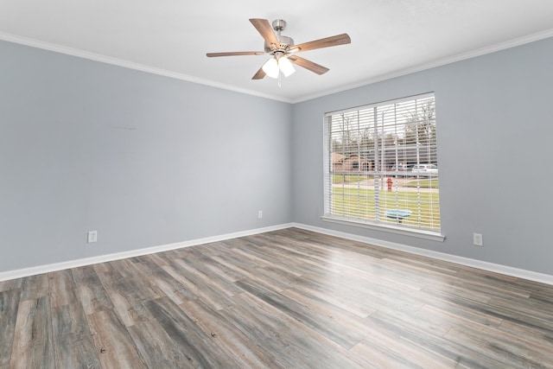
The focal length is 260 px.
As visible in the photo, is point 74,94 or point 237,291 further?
point 74,94

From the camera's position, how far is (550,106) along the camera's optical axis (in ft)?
8.59

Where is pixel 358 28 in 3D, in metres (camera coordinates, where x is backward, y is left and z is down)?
(-2.61, -0.81, -1.55)

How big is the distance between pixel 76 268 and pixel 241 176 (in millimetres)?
2552

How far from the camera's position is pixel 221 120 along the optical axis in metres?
4.34

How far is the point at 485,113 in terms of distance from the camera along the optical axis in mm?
3002

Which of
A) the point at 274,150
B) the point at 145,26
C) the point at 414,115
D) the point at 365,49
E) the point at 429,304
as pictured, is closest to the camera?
the point at 429,304

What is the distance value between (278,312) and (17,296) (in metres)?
2.35

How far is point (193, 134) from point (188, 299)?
252cm

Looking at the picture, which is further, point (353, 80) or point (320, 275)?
point (353, 80)

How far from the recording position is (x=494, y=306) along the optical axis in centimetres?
215

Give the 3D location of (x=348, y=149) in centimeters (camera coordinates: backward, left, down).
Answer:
(-451, -123, -61)

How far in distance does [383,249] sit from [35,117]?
4.56 metres

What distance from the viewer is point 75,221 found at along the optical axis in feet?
10.2

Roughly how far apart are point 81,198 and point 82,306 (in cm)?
146

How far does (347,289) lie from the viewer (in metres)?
2.48

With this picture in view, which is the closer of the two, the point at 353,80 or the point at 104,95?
the point at 104,95

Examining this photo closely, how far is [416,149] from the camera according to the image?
12.0 feet

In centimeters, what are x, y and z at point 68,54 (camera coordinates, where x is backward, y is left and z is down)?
(-306, 241, -151)

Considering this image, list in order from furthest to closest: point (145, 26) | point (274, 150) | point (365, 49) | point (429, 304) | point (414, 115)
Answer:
point (274, 150)
point (414, 115)
point (365, 49)
point (145, 26)
point (429, 304)

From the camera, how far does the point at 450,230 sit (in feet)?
10.7

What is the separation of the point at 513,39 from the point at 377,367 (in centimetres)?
345

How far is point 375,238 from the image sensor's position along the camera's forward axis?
159 inches
